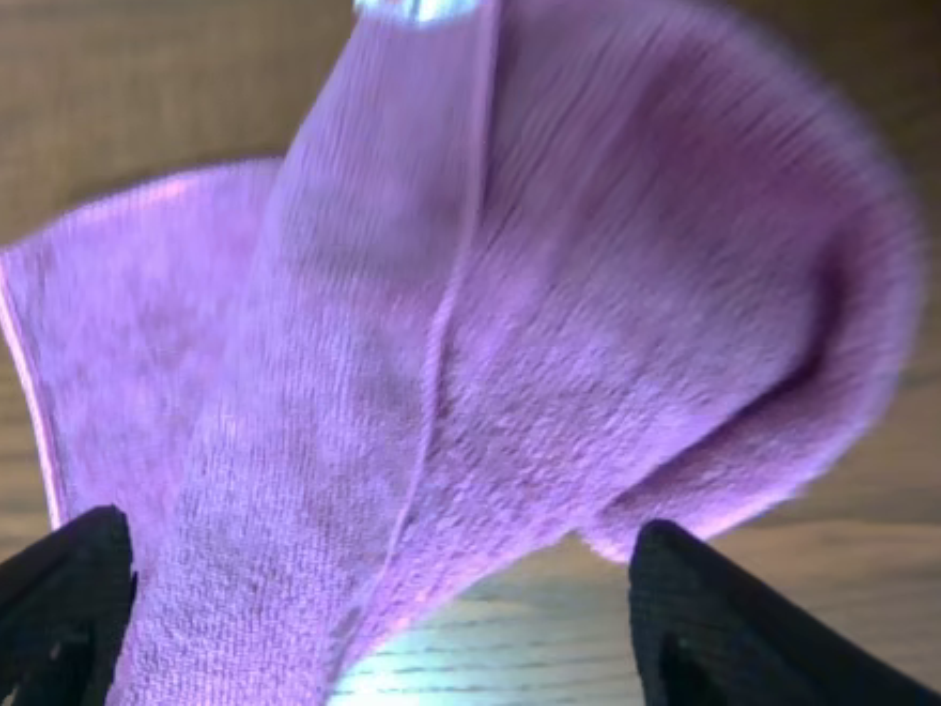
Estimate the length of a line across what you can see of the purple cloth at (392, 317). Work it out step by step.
Physical span: about 25.9 cm
Edge pixels: (46, 465), (855, 122)
Apparent span = sqrt((855 - 46)^2 + (465 - 122)^2) = 879 px
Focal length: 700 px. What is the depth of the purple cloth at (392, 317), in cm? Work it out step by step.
Distance = focal length * physical span / apparent span = 700 * 25.9 / 879 = 20.6 cm
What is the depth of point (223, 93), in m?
0.22
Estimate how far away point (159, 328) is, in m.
0.22
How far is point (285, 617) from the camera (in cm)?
20.3
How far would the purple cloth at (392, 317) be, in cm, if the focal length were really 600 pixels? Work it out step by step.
Distance = focal length * physical span / apparent span = 600 * 25.9 / 879 = 17.7 cm
